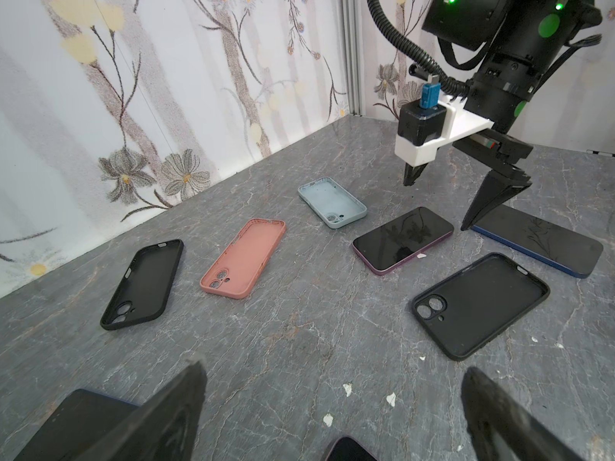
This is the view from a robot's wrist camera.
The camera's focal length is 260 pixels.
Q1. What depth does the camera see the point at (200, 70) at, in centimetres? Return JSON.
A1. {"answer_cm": 57.1}

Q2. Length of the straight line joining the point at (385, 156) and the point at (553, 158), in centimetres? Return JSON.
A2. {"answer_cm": 32.4}

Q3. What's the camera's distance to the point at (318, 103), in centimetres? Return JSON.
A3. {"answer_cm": 81.1}

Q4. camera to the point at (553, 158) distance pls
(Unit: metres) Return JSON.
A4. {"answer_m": 0.455}

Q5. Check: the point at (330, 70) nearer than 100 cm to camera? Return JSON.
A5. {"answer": true}

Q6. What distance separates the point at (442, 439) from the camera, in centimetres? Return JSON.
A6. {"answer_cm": 20.3}

